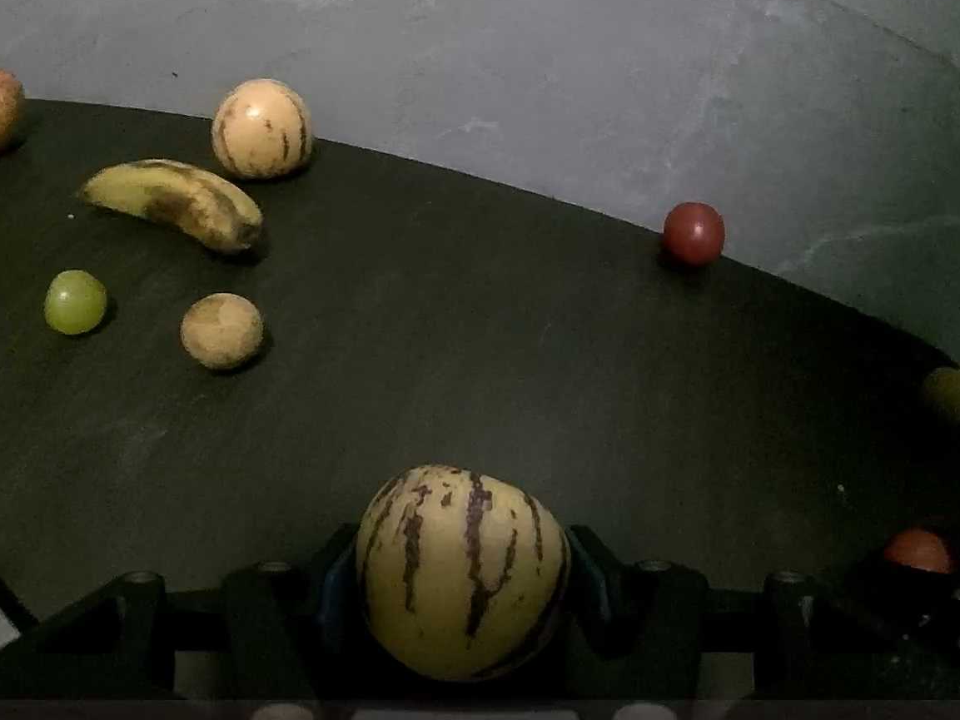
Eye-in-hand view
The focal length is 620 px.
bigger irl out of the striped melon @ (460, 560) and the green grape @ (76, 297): the striped melon
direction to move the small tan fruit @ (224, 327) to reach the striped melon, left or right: right
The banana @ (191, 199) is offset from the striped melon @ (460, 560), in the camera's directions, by 11.5 centimetres to the left, 11.5 centimetres up and 11.4 centimetres forward.
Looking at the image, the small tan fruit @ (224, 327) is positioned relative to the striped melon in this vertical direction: up.
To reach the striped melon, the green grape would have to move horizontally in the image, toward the right.
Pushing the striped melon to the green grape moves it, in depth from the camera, farther
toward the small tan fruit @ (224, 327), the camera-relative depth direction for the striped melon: farther
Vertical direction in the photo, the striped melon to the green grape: up.
